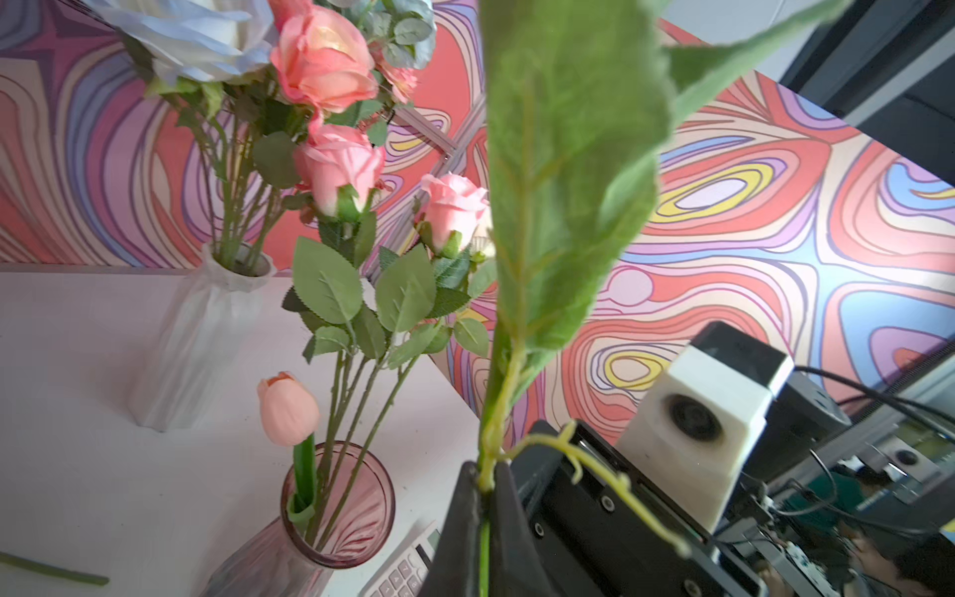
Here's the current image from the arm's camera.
**The vase at column 217, row 303 and the pink flower at column 286, row 403: distance, in m?**
0.214 m

**If I'm looking through this camera, how far away is the vase at column 217, row 303, in m?**
0.357 m

**From the image, estimate how long the pink flower at column 286, row 403 really is. In m, please.**
0.045 m

